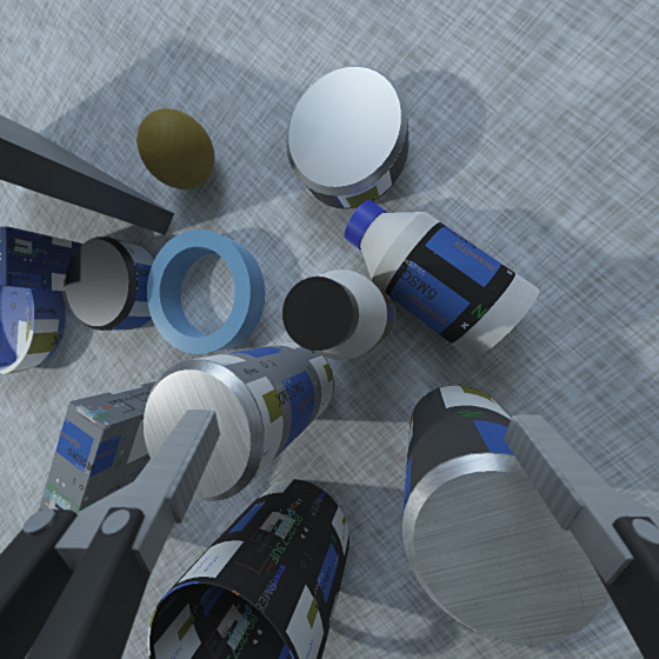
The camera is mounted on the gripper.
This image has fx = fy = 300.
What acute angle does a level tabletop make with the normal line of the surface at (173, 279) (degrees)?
0
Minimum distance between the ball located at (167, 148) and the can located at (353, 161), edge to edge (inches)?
2.7
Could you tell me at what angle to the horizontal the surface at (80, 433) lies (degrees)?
0
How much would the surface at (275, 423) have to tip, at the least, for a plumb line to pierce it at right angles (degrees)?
90
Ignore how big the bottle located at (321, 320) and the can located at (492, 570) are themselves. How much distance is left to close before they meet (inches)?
1.9
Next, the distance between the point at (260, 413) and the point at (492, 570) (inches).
4.0
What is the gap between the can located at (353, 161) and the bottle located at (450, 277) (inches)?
0.4
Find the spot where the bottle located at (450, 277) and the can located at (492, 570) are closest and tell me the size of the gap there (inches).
0.9
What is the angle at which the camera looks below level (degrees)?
73
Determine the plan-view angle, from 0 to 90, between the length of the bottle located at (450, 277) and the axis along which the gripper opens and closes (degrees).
38
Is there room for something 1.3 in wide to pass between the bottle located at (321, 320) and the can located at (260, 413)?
no
